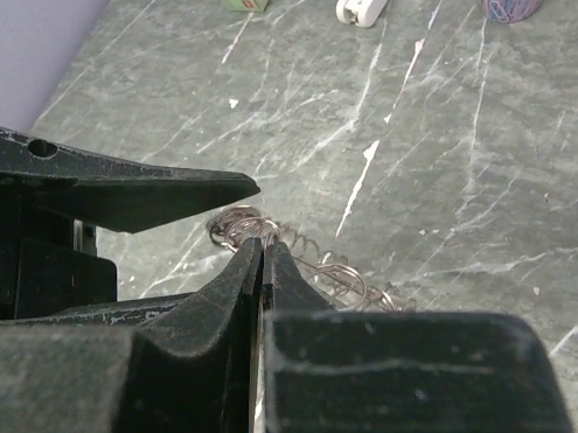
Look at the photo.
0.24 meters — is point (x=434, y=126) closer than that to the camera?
No.
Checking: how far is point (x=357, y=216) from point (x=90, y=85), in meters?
Around 0.448 meters.
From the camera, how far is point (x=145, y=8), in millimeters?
Around 645 millimeters.
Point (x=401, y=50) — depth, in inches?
Around 17.8 inches.
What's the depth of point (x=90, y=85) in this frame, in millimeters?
Around 634 millimeters.
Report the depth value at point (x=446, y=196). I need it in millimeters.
Around 386 millimeters.
